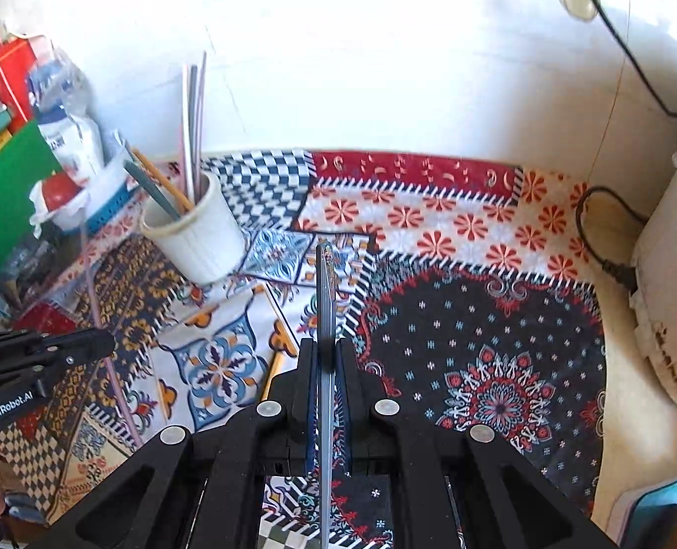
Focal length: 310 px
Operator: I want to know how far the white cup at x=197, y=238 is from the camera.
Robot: 26.3 cm
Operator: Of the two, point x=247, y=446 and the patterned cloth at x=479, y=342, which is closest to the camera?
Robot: point x=247, y=446
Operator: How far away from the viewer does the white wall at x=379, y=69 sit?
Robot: 25.4 cm
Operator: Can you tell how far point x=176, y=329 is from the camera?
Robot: 28.5 cm
